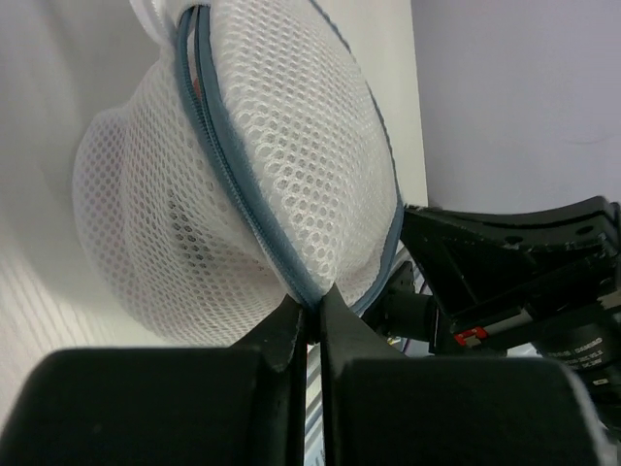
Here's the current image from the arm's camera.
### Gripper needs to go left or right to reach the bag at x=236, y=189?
left

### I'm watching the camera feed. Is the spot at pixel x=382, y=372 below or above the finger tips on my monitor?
below

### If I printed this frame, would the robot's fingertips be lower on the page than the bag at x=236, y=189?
yes

